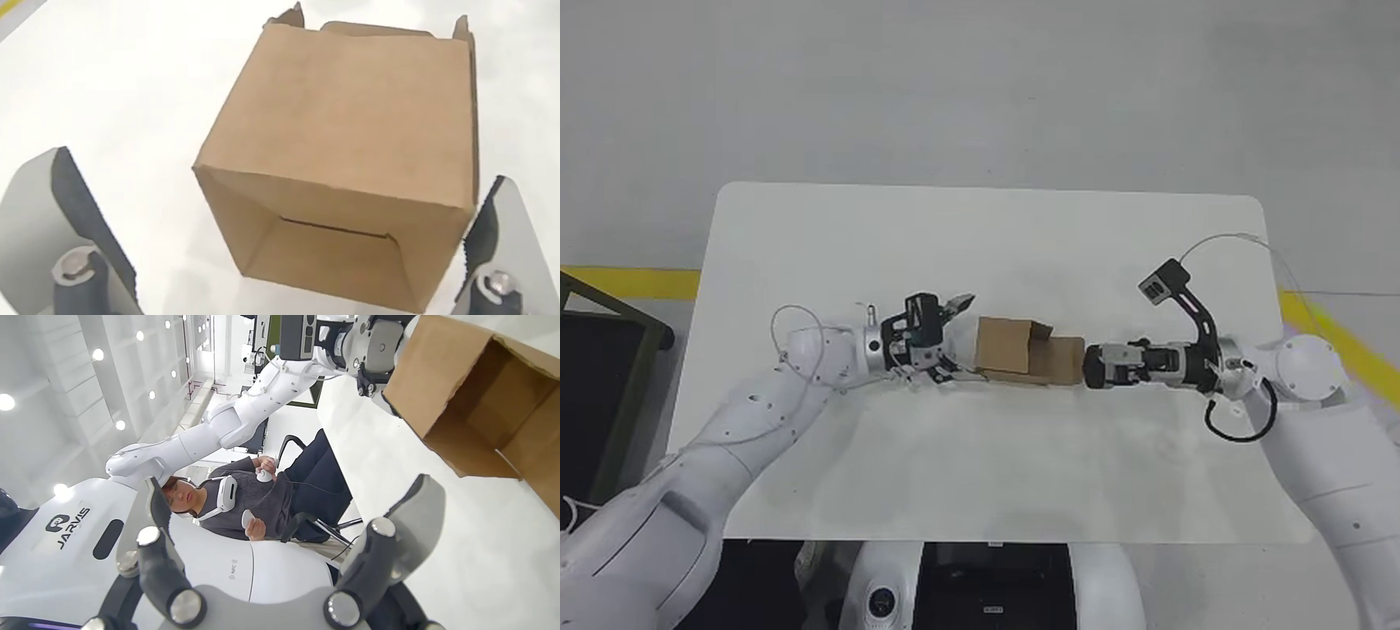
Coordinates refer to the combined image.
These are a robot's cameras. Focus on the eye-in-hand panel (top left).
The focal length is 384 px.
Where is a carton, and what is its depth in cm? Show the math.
Pixel: (347, 116)
Edges: (197, 156), (478, 167)
Span in the image = √((478 - 197)² + (167 - 156)²) = 281 px
Real span ≈ 8.1 cm
Depth = focal length · real span / span in the image = 384 · 8.1 / 281 = 11.1 cm
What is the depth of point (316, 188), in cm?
10.6
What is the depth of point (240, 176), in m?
0.112
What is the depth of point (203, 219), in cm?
19.6
